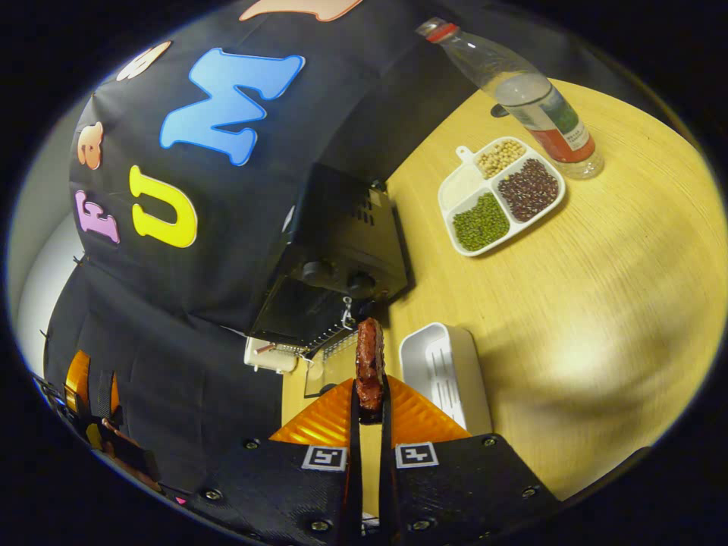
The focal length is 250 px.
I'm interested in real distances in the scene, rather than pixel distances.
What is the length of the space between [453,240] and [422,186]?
177 millimetres

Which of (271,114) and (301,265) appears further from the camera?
(271,114)

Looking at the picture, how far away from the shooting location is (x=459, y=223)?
27.0cm

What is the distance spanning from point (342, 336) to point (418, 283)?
17.6 centimetres

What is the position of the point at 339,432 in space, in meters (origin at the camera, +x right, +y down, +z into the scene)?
(-0.010, 0.071, 0.076)

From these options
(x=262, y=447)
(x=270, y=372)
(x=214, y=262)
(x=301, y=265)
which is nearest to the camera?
(x=262, y=447)

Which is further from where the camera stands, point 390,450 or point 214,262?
point 214,262

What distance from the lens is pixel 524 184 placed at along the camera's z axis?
19.6 cm

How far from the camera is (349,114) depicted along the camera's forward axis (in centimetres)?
36.6

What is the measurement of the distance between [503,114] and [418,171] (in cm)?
20.7

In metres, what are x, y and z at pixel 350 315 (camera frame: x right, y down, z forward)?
(-0.020, 0.072, 0.353)

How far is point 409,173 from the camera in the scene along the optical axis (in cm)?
43.9

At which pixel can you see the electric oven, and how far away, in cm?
(341, 258), 28.1 cm

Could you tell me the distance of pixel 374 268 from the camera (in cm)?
30.1

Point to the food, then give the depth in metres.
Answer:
[369,363], 0.107 metres

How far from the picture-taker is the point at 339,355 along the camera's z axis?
44.6cm

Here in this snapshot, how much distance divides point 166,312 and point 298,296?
2.789 ft

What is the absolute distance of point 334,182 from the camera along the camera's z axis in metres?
0.374

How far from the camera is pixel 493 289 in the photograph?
0.220 meters
